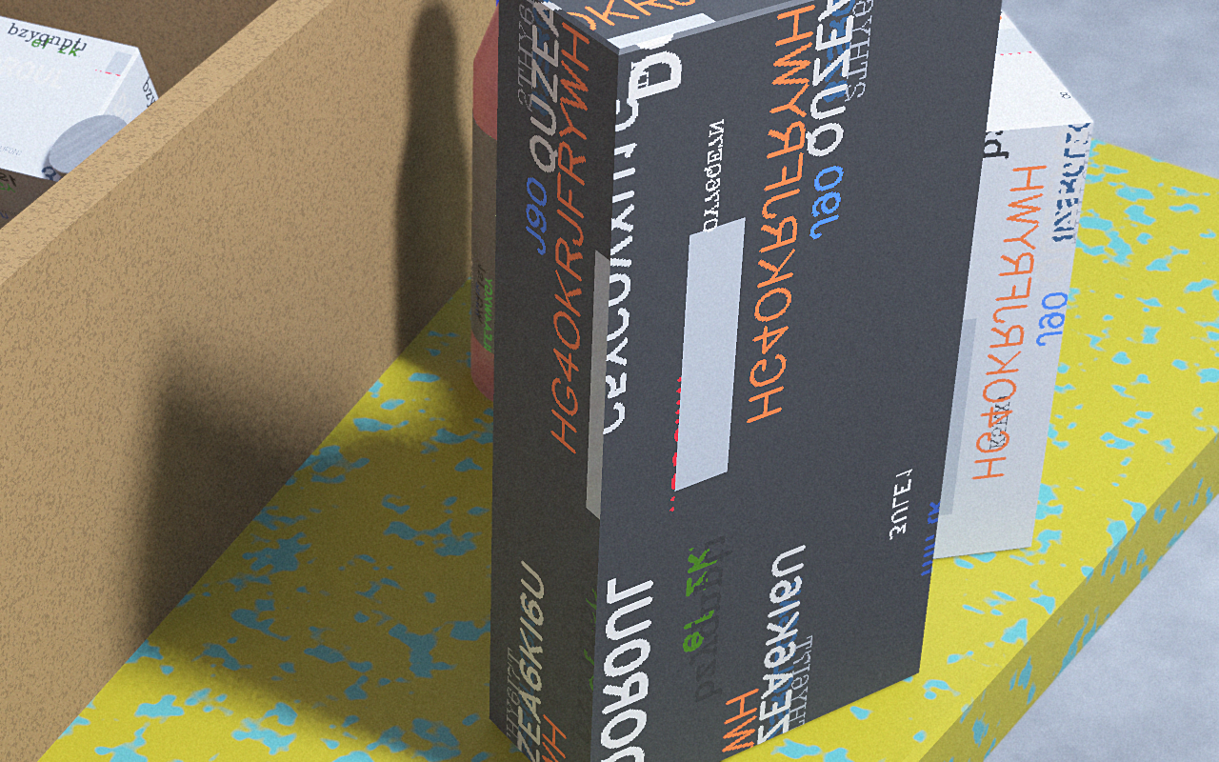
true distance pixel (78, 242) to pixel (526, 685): 5.3 inches
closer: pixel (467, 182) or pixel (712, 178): pixel (712, 178)
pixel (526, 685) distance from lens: 23.5 inches
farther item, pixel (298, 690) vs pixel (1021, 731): pixel (1021, 731)
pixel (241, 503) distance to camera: 26.4 inches
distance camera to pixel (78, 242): 22.3 inches
